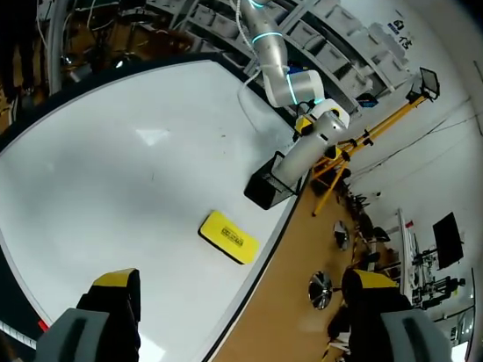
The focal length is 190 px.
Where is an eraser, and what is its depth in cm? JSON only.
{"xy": [228, 236], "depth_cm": 32.3}
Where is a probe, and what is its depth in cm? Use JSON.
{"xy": [309, 150], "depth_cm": 29.2}
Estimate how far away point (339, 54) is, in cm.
113.6
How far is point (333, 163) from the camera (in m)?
1.792
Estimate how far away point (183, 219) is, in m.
0.315
